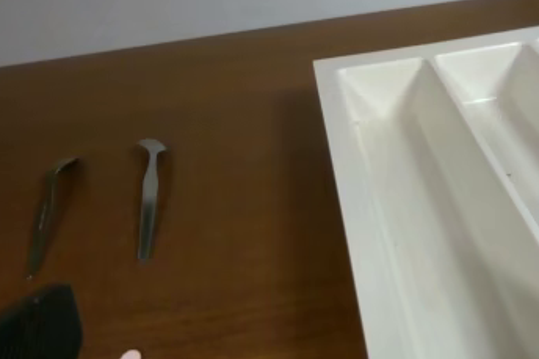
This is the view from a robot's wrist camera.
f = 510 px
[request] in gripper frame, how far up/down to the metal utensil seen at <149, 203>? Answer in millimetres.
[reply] Down 138 mm.
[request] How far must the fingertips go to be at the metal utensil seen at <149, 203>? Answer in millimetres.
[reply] 301 mm.
